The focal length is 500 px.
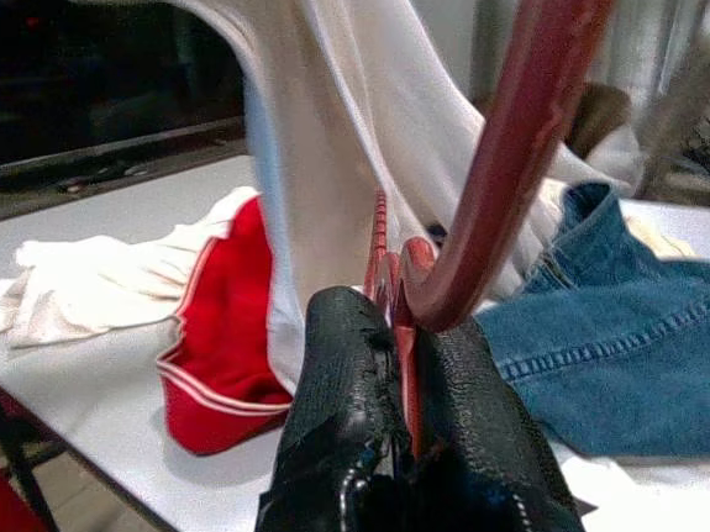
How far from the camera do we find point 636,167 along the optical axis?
120.6 cm

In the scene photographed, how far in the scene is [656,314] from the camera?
0.297 meters

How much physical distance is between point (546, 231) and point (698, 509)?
0.697ft

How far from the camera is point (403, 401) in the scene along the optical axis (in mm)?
65

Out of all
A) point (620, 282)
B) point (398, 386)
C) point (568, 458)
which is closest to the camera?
point (398, 386)

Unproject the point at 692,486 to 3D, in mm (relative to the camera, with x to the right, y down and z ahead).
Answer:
(160, 105, 238)

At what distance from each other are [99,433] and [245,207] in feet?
0.884

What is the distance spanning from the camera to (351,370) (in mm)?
64

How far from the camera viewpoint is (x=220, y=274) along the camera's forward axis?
50.5 cm

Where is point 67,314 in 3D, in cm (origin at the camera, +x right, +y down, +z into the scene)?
(-25.9, 4.4, 45.2)

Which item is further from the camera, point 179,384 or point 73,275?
point 73,275

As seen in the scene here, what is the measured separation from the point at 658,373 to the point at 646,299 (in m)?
0.061

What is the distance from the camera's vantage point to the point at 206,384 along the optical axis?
1.093ft

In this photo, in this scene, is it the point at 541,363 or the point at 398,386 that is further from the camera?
the point at 541,363

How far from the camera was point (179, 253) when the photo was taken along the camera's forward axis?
52.3 cm

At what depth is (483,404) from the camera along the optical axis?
6.3 centimetres

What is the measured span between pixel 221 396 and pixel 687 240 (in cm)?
53.5

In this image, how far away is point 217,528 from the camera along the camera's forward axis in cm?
27.1

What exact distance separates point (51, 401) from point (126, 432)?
8.2cm

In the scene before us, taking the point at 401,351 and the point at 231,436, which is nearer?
the point at 401,351

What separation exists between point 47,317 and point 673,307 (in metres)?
0.489

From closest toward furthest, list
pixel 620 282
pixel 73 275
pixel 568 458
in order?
pixel 568 458 → pixel 620 282 → pixel 73 275

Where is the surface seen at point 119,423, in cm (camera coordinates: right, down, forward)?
(-16.6, 11.2, 35.4)
